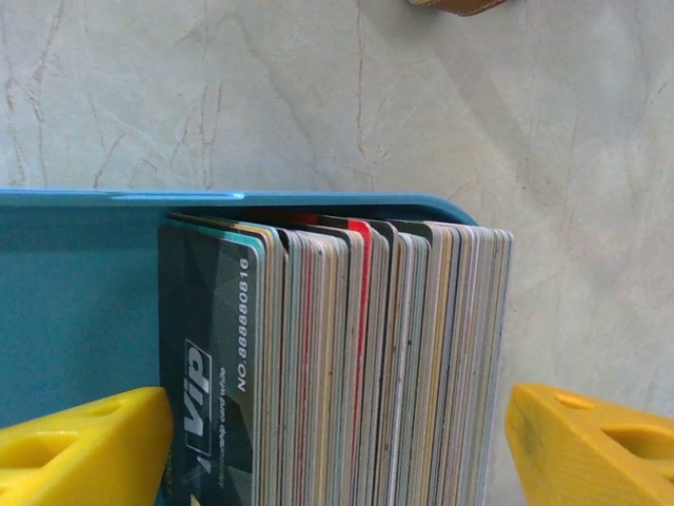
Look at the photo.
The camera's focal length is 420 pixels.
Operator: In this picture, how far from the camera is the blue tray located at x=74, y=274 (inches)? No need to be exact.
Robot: around 4 in
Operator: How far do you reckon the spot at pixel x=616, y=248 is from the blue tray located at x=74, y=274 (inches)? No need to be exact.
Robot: around 10 in
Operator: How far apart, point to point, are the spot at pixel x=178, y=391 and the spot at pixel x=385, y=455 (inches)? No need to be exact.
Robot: around 2 in
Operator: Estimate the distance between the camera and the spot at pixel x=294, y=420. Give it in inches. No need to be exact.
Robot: around 3 in
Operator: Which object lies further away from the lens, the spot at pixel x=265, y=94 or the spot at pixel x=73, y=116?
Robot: the spot at pixel x=265, y=94
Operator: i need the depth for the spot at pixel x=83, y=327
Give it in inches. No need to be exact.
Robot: around 4 in
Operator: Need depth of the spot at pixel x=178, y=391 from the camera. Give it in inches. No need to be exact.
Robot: around 4 in
